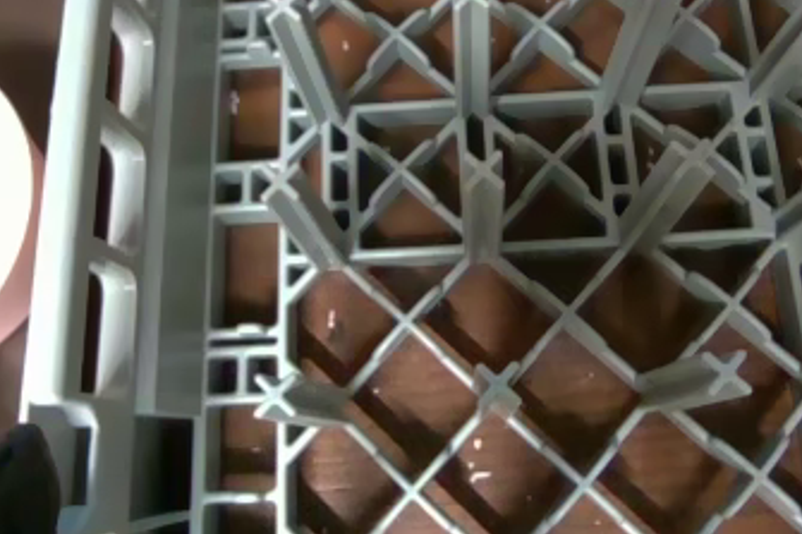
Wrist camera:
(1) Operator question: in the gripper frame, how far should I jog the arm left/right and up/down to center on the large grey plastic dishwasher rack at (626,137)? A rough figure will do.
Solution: The gripper should go 3 in right and 1 in down.
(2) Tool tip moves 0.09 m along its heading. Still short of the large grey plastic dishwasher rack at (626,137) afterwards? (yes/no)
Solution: Yes.
